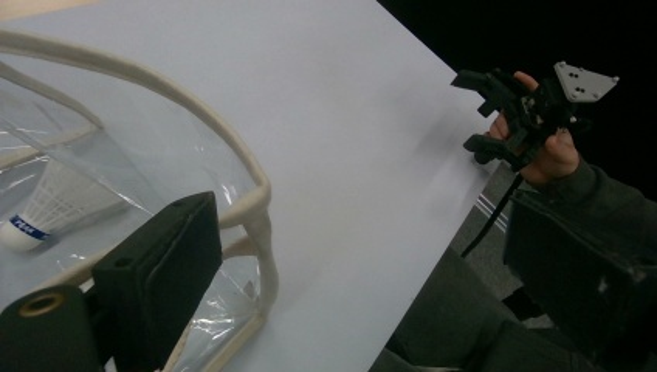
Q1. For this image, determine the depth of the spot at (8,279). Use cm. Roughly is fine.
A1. 25

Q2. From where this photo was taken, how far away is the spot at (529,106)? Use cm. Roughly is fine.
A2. 41

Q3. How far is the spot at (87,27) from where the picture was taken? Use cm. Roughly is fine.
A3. 37

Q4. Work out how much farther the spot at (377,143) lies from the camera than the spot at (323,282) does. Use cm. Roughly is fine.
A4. 12

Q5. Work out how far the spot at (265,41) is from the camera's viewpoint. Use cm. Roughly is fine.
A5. 46

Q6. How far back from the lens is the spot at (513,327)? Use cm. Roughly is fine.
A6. 44

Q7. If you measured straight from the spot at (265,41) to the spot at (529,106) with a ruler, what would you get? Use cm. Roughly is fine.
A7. 35

